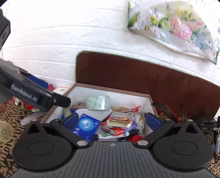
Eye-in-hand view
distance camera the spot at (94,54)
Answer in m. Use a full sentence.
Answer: The spot at (94,54) appears at a camera distance of 0.349 metres.
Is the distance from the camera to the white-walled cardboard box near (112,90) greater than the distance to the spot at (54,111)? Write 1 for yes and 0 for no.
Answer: 1
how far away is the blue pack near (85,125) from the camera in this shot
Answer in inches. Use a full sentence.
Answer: Seen from the camera, the blue pack near (85,125) lies at a depth of 9.5 inches.
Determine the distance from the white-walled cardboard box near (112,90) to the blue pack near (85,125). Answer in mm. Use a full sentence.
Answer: The blue pack near (85,125) lies at a distance from the white-walled cardboard box near (112,90) of about 191 millimetres.
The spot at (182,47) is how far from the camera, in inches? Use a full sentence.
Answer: Looking through the camera, the spot at (182,47) is about 11.6 inches away.
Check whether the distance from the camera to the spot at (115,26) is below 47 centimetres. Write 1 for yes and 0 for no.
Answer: 1
